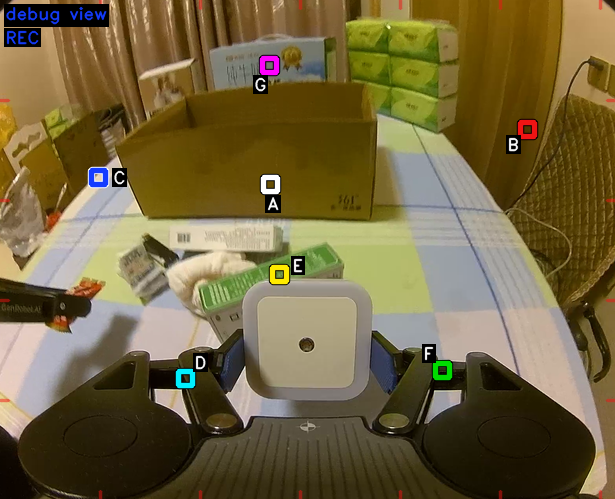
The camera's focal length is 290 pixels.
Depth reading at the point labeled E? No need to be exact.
23 cm
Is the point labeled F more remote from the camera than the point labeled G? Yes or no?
No
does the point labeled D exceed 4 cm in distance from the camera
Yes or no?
Yes
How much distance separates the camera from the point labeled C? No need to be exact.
55 cm
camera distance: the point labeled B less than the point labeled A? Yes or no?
No
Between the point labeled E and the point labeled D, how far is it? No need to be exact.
16 cm
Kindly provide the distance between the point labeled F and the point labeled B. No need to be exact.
99 cm
